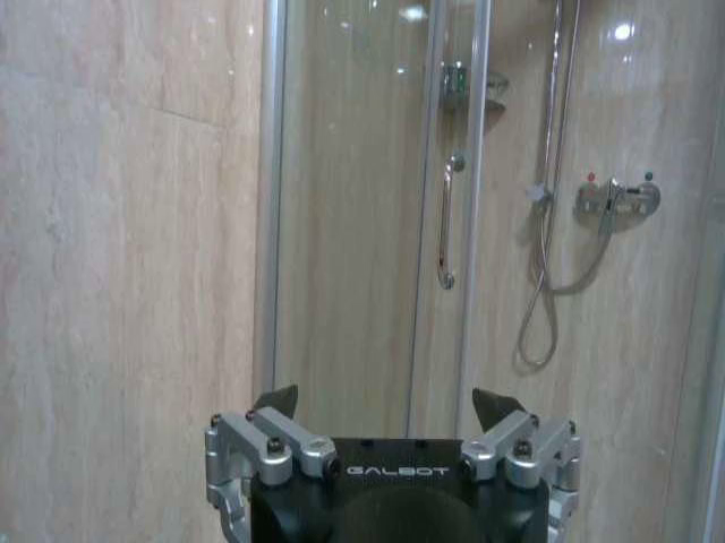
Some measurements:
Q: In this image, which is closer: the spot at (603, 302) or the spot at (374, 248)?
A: spot at (374, 248)
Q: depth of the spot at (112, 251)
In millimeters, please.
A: 600
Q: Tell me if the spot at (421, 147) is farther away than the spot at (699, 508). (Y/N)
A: N
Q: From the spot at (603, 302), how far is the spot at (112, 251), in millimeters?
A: 1250
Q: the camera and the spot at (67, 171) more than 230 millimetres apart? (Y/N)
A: Y
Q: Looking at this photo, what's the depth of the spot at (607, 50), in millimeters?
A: 1131
